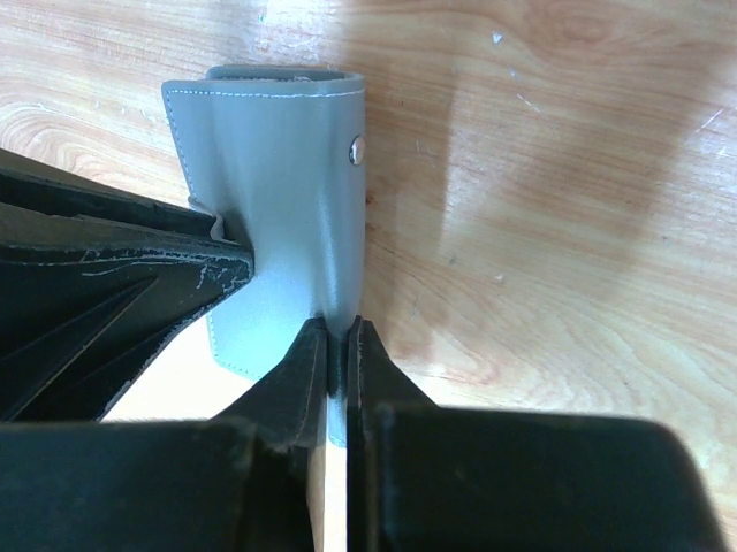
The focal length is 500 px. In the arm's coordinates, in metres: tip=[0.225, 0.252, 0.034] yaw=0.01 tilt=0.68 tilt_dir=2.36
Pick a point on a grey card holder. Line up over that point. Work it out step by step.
Grey card holder: at (267, 121)
Going straight down, the gripper lands at: (353, 301)
Gap right in the image ≈ -0.008 m
Gap up in the image ≈ 0.062 m
Image right, in the arm's axes = (cos(yaw), sin(yaw)) = (cos(0.01), sin(0.01)) = (1.000, 0.010)
Image up, in the arm's axes = (-sin(yaw), cos(yaw)) = (-0.010, 1.000)
Move = gap right · image right + gap up · image up = -0.008 · (1.000, 0.010) + 0.062 · (-0.010, 1.000) = (-0.009, 0.062) m
Goal = tip + move = (0.225, 0.252) + (-0.009, 0.062) = (0.216, 0.314) m
Distance to move = √((-0.009)² + 0.062²) = 0.063 m
Already lined up (within 0.02 m)? 0.063 ≥ 0.02, so no
